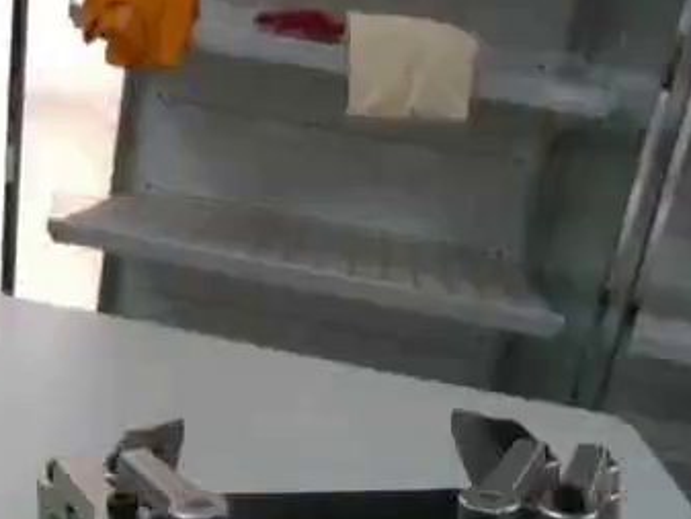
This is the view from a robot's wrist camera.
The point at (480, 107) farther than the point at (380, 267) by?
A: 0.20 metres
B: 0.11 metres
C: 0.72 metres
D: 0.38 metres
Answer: A
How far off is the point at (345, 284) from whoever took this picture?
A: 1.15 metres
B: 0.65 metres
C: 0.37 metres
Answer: A
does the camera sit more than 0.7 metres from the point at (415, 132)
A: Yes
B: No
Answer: A
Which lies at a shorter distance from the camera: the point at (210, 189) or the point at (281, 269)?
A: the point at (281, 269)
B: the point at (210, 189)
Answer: A
